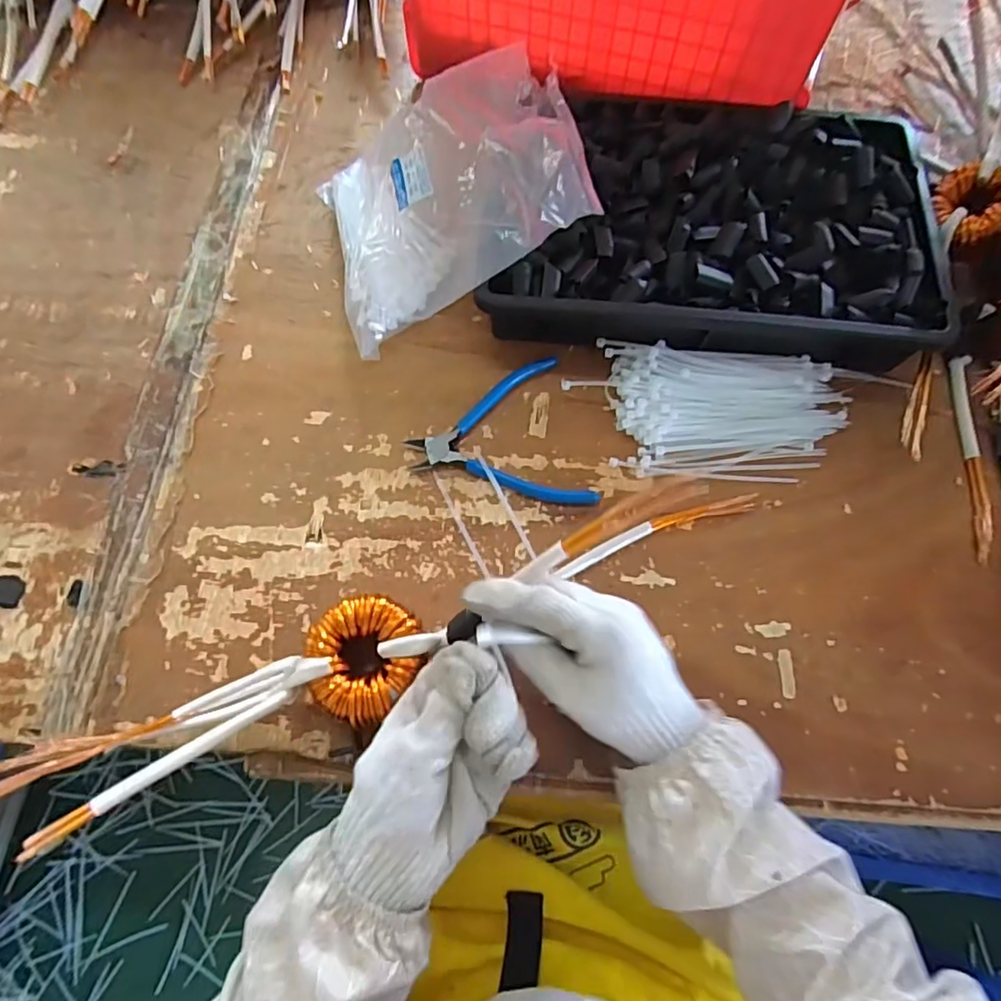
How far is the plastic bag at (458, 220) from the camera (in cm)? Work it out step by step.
Edges: (343, 293), (581, 137)
Real size across the view ≈ 23.1 cm
Size in pixels = √((581 - 343)² + (293 - 137)²) = 285 px
Focal length ≈ 590 px
Distance from the camera = focal length × real size / size in pixels = 590 × 23.1 / 285 = 47.8 cm
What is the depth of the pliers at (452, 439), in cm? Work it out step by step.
Edges: (405, 443), (601, 497)
Real size across the view ≈ 15.9 cm
Size in pixels = √((601 - 405)² + (497 - 443)²) = 203 px
Distance from the camera = focal length × real size / size in pixels = 590 × 15.9 / 203 = 46.2 cm
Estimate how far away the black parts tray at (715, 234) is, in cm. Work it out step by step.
Edges: (476, 291), (957, 333)
Real size across the view ≈ 41.7 cm
Size in pixels = √((957 - 476)² + (333 - 291)²) = 483 px
Distance from the camera = focal length × real size / size in pixels = 590 × 41.7 / 483 = 50.9 cm
